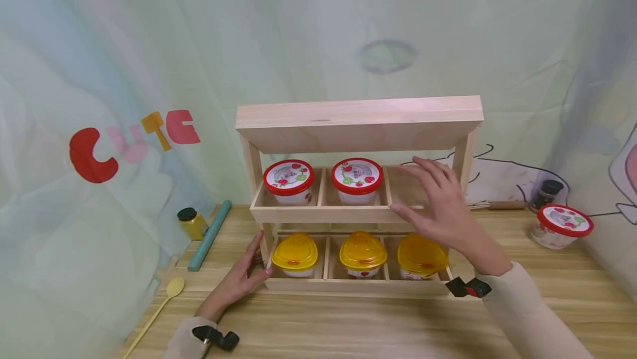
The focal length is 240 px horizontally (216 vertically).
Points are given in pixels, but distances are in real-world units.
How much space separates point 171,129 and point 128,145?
133mm

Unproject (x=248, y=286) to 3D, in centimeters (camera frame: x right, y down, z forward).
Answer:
(-16.0, 23.8, 48.8)

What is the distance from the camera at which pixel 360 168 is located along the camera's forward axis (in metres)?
0.468

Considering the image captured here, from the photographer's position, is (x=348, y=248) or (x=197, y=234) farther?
(x=197, y=234)

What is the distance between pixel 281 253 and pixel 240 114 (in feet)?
1.012

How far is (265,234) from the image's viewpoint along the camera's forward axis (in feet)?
1.770

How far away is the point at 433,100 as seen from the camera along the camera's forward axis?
38.9 cm

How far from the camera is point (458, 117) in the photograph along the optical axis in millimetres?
381

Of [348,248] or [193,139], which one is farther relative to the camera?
[193,139]

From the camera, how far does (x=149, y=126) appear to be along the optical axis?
0.516 meters

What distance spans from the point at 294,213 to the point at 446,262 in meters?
0.314

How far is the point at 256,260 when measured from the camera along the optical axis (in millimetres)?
601

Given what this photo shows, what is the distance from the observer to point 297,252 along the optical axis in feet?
1.639

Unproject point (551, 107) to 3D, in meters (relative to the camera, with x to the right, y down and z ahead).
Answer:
(0.466, -0.166, 0.510)

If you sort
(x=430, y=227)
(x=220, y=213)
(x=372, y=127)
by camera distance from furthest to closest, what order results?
(x=220, y=213)
(x=372, y=127)
(x=430, y=227)

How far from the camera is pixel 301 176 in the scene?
0.458 m

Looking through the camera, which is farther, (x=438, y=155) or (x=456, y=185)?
(x=438, y=155)

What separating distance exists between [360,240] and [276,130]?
0.969ft

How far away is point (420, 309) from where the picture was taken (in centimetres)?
48.0

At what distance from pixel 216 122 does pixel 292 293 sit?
483 millimetres

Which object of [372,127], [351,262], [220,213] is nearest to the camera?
[372,127]

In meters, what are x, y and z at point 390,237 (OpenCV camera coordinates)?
(0.148, 0.152, 0.580)

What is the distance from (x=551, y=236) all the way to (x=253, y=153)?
0.704 meters
